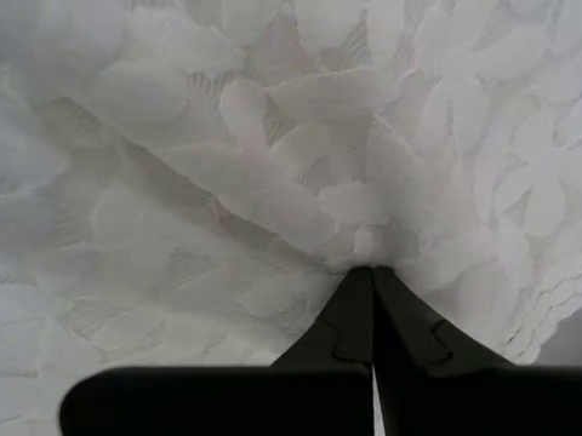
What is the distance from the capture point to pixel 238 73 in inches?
3.29

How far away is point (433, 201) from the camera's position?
9.9cm

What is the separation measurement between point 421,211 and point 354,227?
0.059 feet

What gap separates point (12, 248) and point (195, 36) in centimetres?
6.2

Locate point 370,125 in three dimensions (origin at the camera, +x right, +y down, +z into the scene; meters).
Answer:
(0.019, -0.022, 0.090)

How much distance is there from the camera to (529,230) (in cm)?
11.5

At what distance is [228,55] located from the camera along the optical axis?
82 mm

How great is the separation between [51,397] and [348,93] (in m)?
0.106

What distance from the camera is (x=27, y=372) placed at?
0.102 metres

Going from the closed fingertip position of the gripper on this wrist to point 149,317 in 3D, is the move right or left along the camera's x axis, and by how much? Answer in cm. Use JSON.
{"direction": "left", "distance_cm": 5.7}

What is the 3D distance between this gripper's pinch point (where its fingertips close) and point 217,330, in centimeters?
4.2

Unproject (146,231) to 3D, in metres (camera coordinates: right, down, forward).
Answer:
(-0.033, 0.003, 0.093)

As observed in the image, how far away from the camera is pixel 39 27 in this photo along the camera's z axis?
74 millimetres

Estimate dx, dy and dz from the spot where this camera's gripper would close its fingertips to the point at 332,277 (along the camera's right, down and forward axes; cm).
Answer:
(-1.0, -0.3, 0.0)

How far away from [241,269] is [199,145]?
0.034m

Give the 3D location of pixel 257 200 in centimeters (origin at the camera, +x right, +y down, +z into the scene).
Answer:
(-0.8, -0.4, 9.3)

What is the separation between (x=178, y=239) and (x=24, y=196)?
31mm

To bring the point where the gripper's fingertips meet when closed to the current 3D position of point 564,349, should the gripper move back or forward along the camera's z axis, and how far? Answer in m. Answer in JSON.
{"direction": "forward", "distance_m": 0.031}

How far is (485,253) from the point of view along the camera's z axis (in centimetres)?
11.2

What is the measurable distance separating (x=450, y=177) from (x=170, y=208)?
70 mm

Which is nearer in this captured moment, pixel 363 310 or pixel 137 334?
pixel 363 310

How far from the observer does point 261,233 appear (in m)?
0.099

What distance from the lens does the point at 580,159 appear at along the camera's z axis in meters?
0.108
